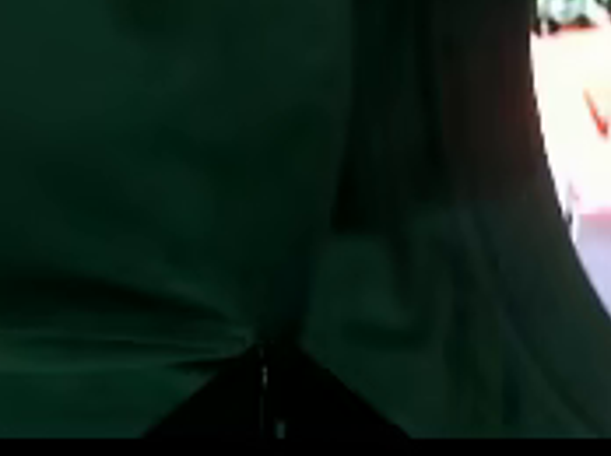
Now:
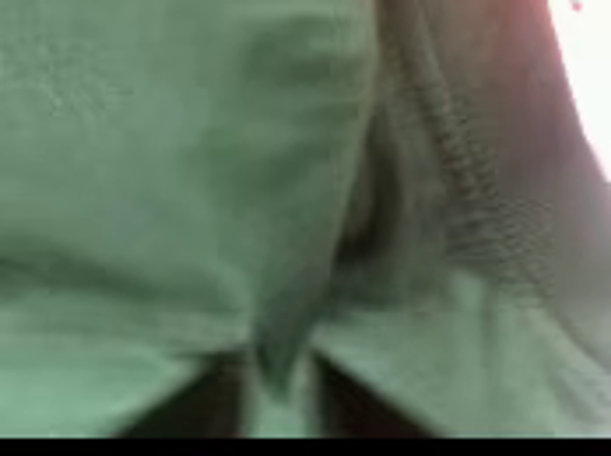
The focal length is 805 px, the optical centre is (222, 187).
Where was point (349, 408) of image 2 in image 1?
on the gripper
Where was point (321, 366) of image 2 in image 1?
on the gripper
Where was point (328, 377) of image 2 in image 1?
on the gripper
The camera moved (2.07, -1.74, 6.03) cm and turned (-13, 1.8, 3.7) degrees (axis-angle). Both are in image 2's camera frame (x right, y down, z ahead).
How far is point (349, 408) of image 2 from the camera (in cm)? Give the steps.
In image 1: it moves with the camera, so can't triangulate
Estimated depth ≈ 12.6 cm
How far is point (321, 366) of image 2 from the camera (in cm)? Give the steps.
In image 1: it moves with the camera, so can't triangulate
Estimated depth ≈ 14.7 cm
